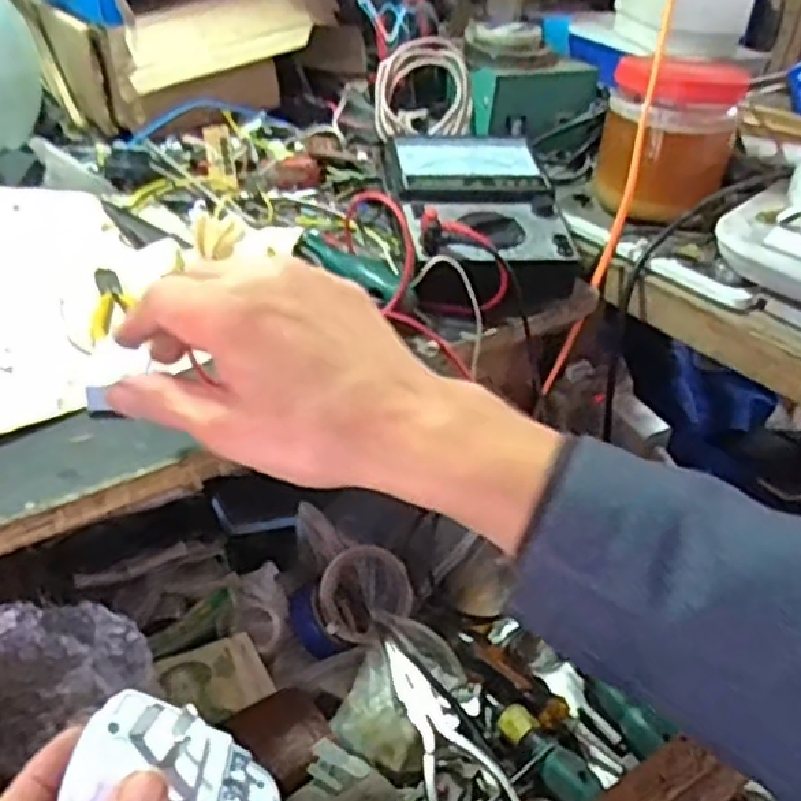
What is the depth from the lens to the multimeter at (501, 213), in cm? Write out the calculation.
Edges: (386, 145), (570, 292)
Actual span parallel to the image plane ≈ 16.5 cm
Apparent span = sqrt((570 - 386)^2 + (292 - 145)^2) = 236 px
Focal length ≈ 830 px
Distance = focal length * actual span / apparent span = 830 * 16.5 / 236 = 58.0 cm
